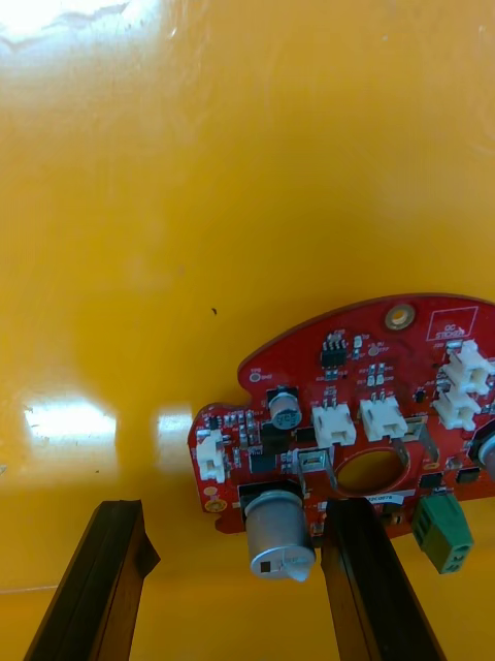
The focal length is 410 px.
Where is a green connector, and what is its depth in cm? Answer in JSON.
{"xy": [442, 529], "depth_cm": 10.8}
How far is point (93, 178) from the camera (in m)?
0.078
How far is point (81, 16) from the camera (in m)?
0.068
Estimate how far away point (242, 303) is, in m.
0.091
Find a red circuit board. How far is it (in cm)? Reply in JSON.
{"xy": [406, 364], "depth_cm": 8.6}
